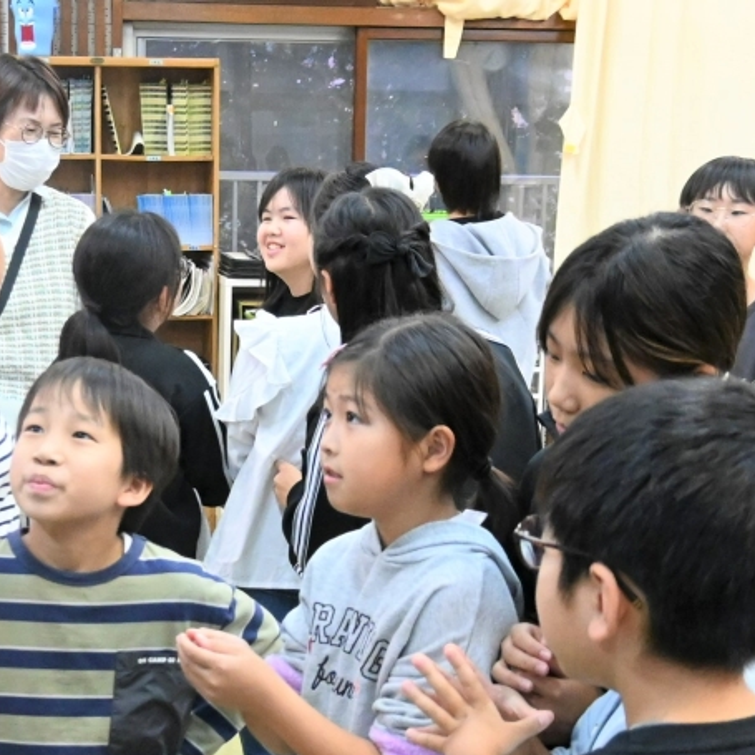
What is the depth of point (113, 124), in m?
5.875
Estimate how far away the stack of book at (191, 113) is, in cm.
586.3
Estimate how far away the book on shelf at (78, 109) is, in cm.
579.7
